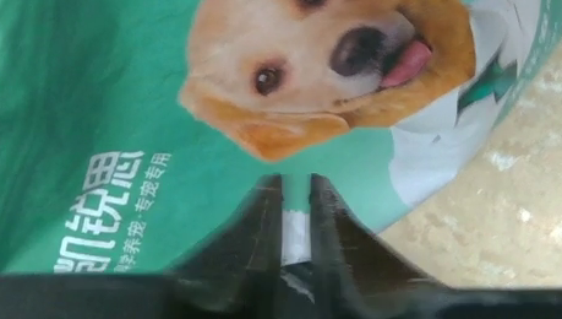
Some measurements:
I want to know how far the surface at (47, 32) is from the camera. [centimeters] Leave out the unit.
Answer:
13.9
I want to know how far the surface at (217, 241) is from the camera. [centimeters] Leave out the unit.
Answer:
9.8
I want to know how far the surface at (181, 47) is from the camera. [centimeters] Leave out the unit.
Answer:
16.8
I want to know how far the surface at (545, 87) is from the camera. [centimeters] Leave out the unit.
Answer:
39.0
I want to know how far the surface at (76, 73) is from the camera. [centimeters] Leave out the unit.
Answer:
15.6
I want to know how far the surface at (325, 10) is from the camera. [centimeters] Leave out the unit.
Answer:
17.3
